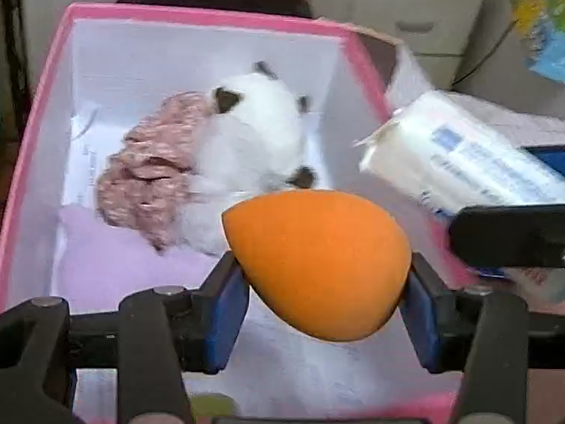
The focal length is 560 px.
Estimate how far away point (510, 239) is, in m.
0.140
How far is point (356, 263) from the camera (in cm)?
13.4
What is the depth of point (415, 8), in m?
1.281
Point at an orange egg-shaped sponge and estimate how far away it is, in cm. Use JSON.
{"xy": [326, 259], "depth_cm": 13.4}
